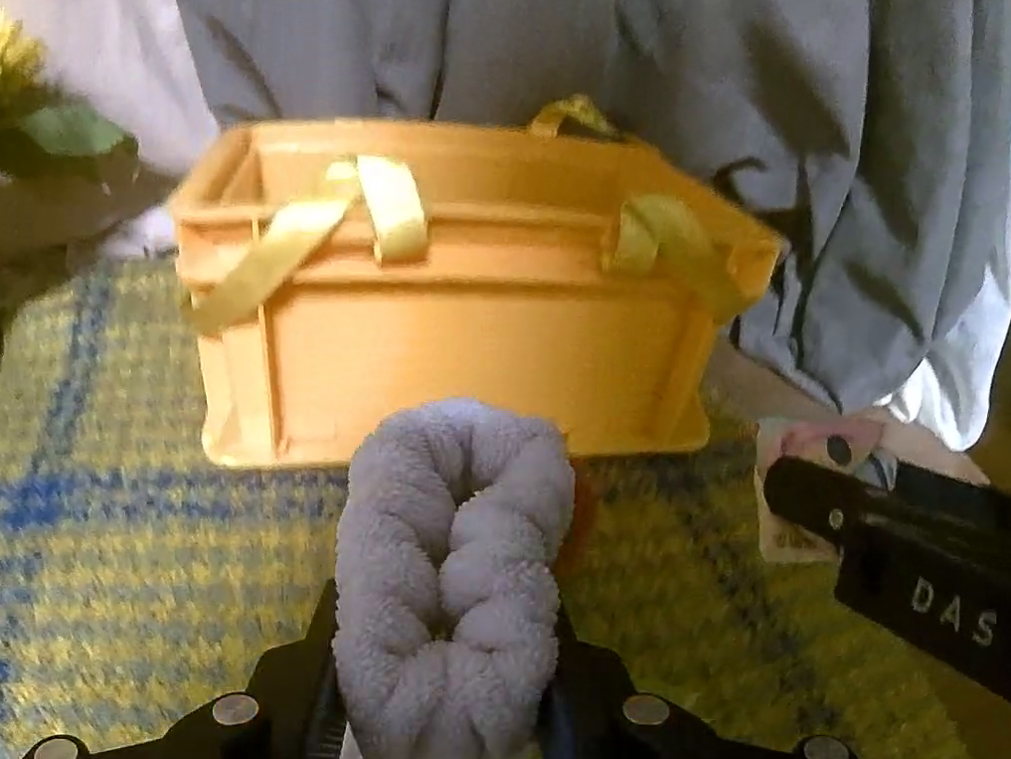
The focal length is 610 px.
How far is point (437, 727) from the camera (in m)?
0.08
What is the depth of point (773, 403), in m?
0.42
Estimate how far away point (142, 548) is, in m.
0.26
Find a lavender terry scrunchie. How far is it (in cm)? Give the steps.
Location: (452, 591)
Edge pixels: (339, 600), (555, 623)
Apparent size = √((555 - 339)² + (623 - 600)²) = 217 px
True size ≈ 3.5 cm
Depth = focal length · true size / apparent size = 610 · 3.5 / 217 = 9.8 cm
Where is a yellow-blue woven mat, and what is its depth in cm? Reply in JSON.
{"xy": [70, 561], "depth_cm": 25.0}
